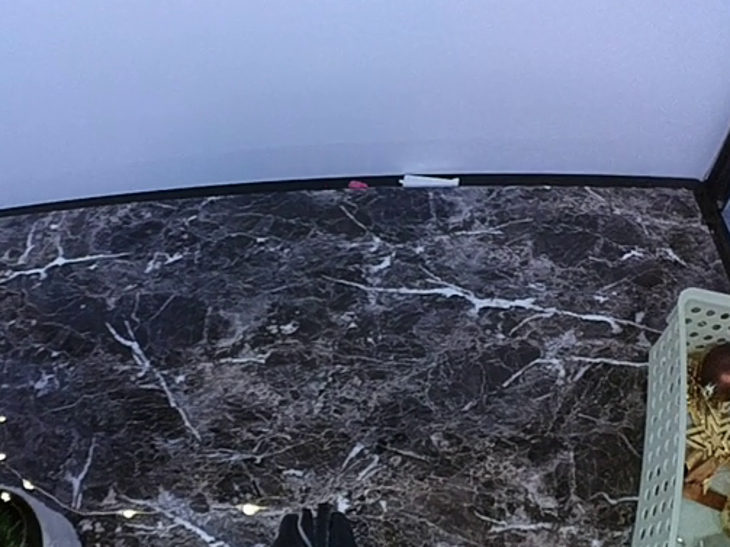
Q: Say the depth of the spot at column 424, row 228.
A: Looks like 49.2 centimetres.
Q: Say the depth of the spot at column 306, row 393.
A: Looks like 40.2 centimetres.
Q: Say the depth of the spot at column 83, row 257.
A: Looks like 51.2 centimetres.
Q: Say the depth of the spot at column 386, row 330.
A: Looks like 43.1 centimetres.
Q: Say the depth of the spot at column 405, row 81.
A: Looks like 46.3 centimetres.
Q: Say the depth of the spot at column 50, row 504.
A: Looks like 34.9 centimetres.
